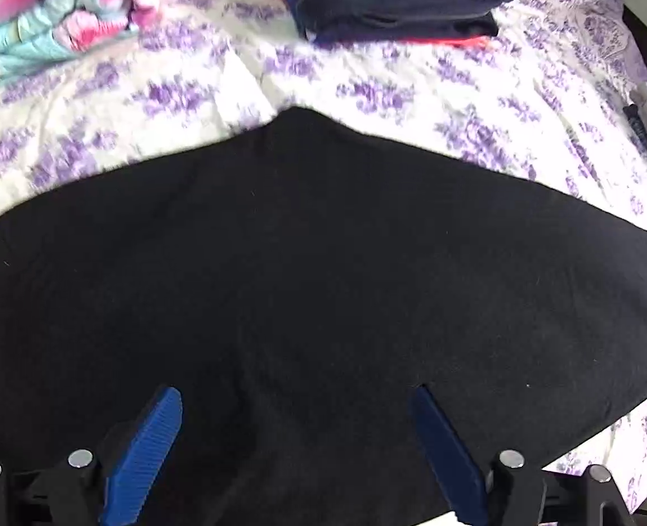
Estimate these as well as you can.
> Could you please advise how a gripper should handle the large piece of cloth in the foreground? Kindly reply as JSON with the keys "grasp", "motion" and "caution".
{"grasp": "pinch a loose edge or corner of the cloth between the fingers", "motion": "lift slowly, then fold it over or smooth it flat", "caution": "avoid pinching the sheet underneath along with the cloth"}
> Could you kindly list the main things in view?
Black fabric, floral sheet, dark folded fabric, teal and pink cloth, blue gripper fingers
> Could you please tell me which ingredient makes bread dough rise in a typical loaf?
Yeast
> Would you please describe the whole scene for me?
A large black piece of fabric is spread out over a white sheet with a purple floral pattern. Behind it are a stack of dark folded fabric and, at the upper left, a teal and pink patterned cloth. Two blue gripper fingers reach in from the bottom of the view.
> Need depth of the floral bed at <355, 100> from the camera.
246mm
